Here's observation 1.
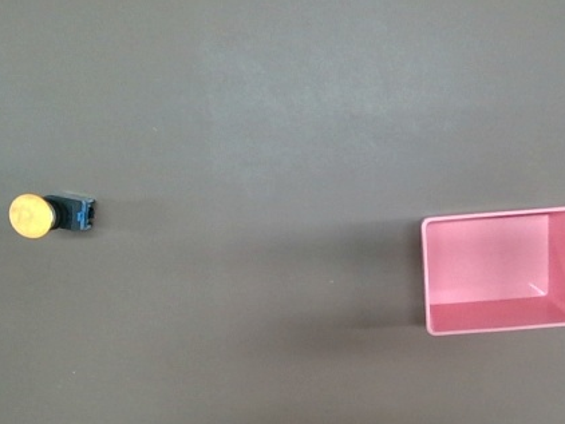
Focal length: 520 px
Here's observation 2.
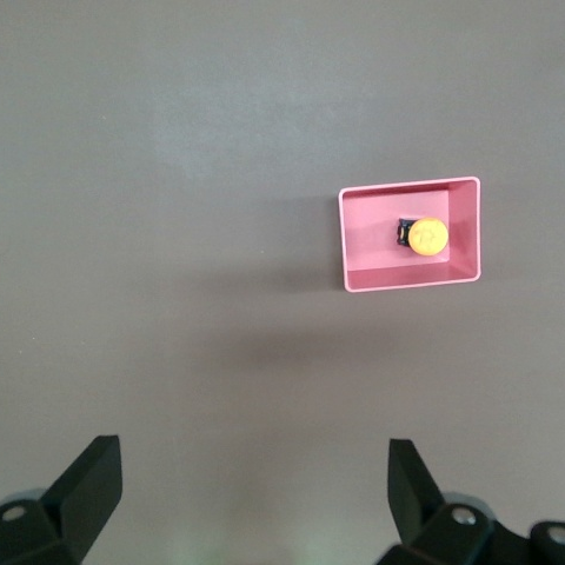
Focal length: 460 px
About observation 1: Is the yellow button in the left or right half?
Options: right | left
left

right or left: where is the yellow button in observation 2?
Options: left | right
right

